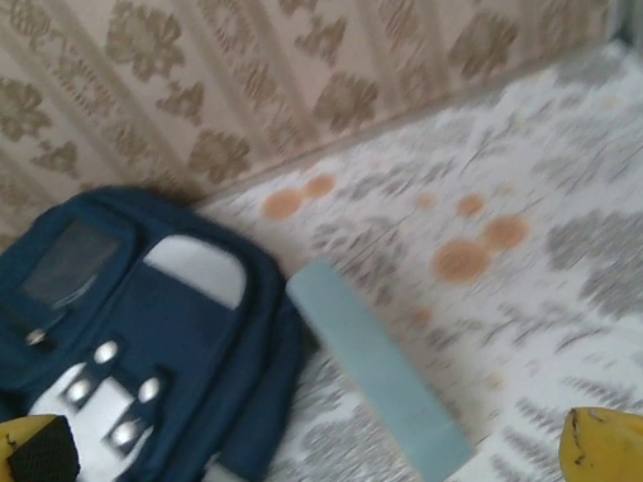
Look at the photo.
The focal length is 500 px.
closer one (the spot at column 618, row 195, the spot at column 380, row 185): The spot at column 618, row 195
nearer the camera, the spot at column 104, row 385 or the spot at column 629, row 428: The spot at column 629, row 428
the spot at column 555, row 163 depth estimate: 397 mm
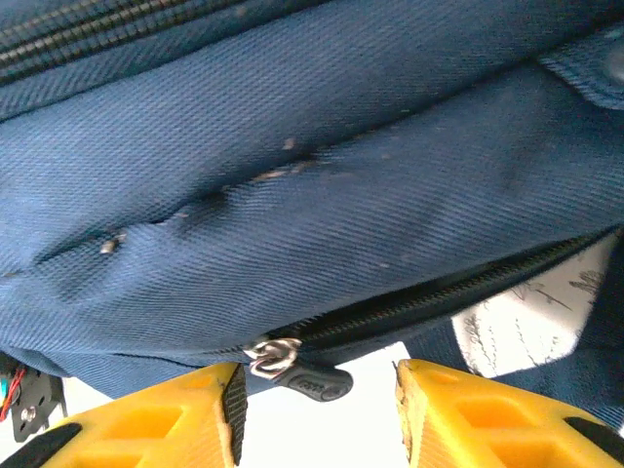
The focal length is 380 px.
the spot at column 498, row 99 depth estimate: 65 mm
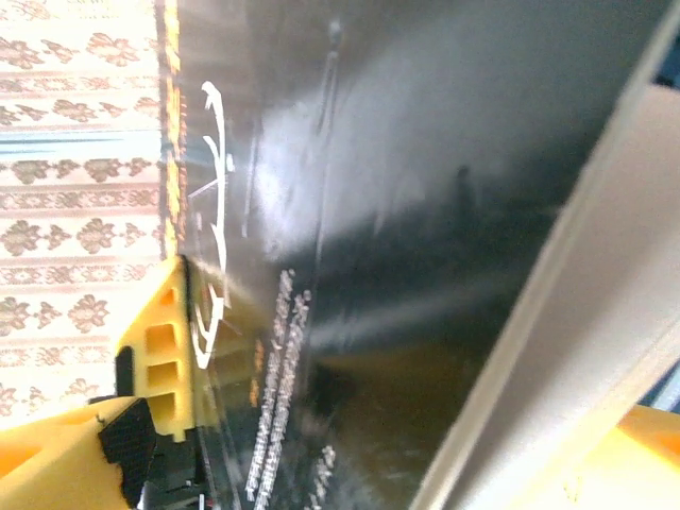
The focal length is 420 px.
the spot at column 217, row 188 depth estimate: 103 mm
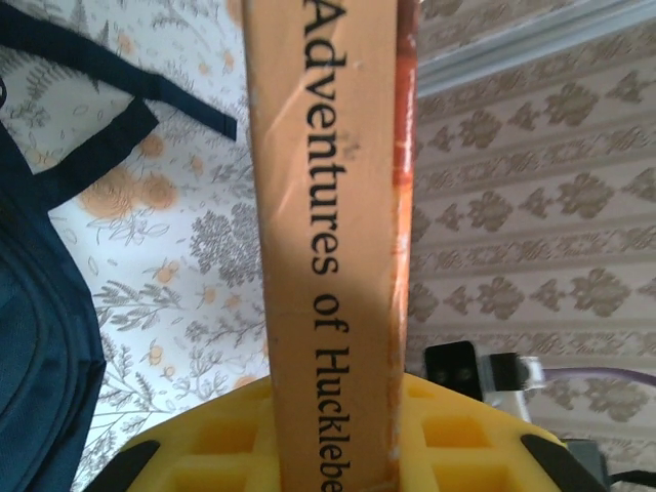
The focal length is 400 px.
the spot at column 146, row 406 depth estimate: 294 mm
